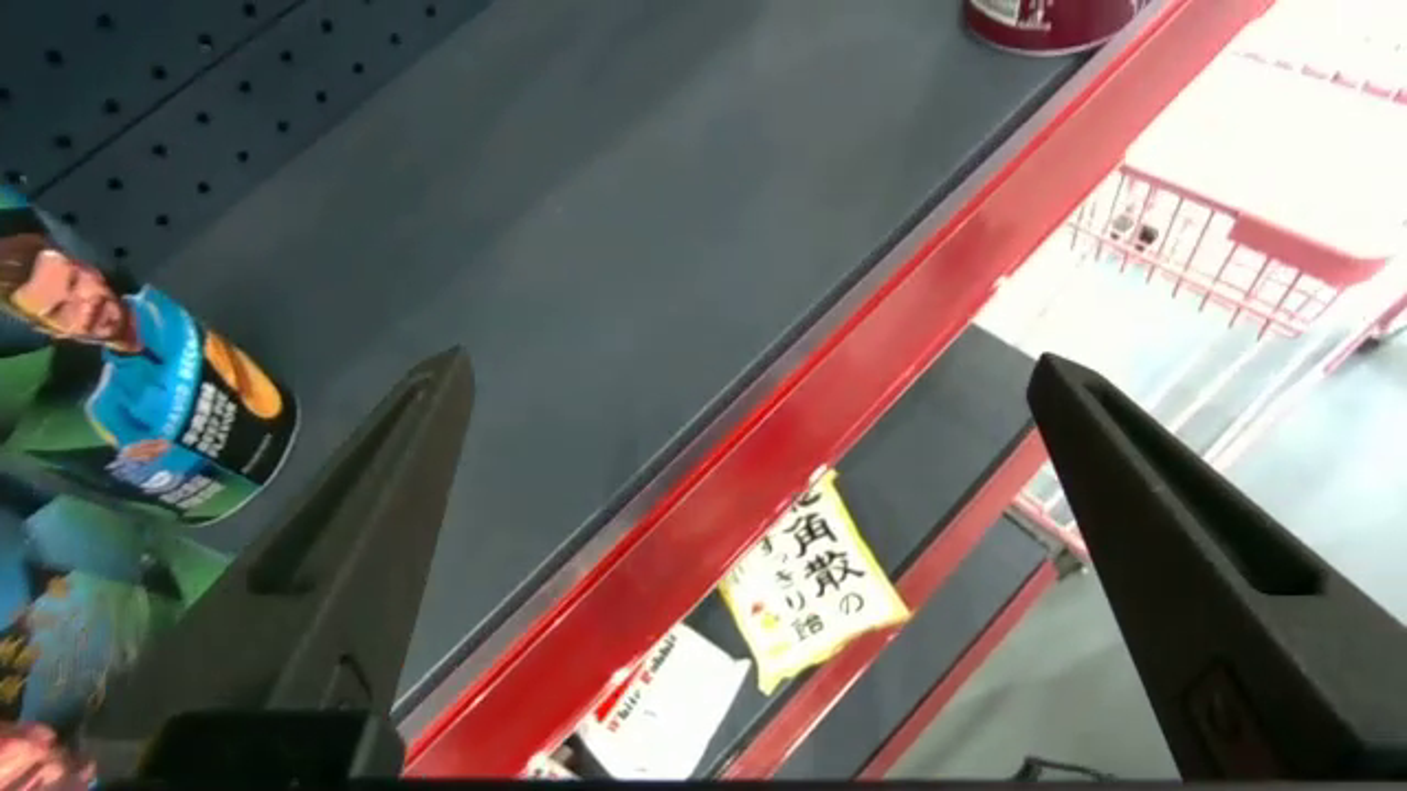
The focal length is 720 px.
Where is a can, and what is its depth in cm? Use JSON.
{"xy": [148, 416], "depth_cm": 22.9}
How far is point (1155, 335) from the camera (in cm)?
114.5
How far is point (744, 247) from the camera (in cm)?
26.4
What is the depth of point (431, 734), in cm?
20.8
